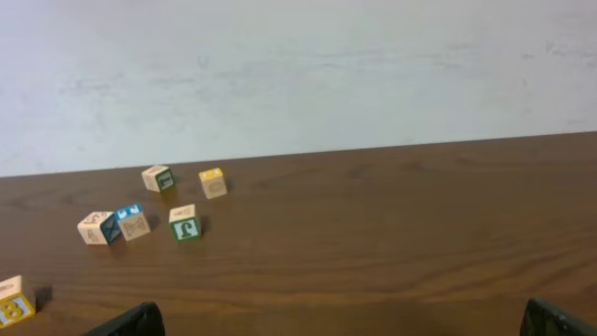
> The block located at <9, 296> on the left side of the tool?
Yes
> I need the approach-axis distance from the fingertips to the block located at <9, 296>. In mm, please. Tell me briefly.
185mm ahead.
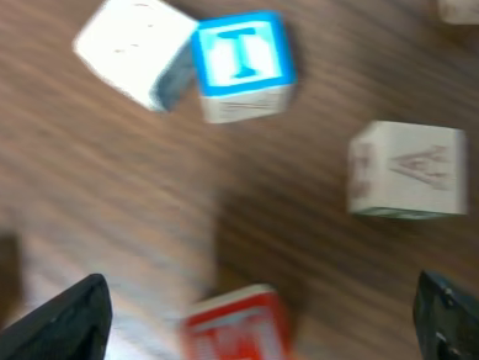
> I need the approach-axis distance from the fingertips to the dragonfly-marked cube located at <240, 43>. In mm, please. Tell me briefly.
74mm ahead.
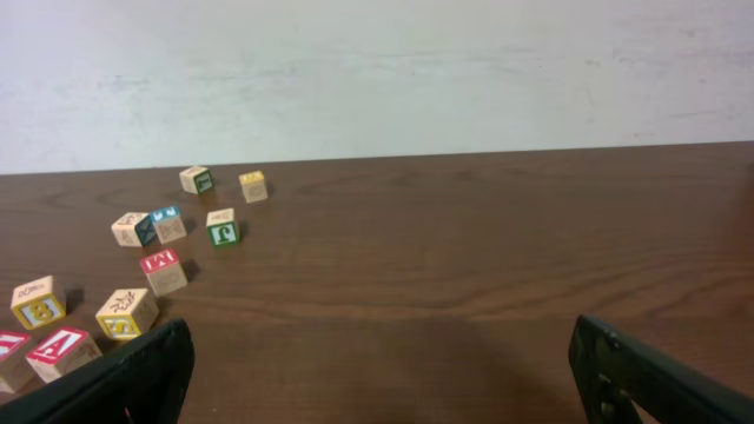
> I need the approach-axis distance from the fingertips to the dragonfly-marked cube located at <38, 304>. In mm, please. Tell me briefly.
194mm ahead.
